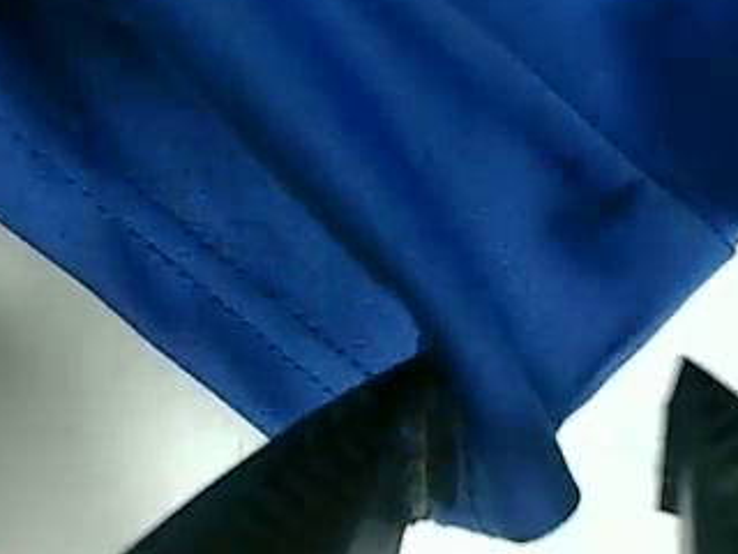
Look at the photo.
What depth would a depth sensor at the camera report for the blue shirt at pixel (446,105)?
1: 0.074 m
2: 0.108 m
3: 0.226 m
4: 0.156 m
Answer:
4
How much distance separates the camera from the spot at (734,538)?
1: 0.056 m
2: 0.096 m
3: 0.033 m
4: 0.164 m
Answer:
2
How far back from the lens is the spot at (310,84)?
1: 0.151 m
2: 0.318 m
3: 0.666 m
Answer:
1
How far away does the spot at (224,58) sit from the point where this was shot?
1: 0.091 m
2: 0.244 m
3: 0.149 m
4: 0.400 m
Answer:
3
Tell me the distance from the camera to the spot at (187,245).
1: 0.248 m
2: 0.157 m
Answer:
2
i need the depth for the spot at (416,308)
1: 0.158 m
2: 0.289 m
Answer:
1
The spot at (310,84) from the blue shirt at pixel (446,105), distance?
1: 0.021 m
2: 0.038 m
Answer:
1
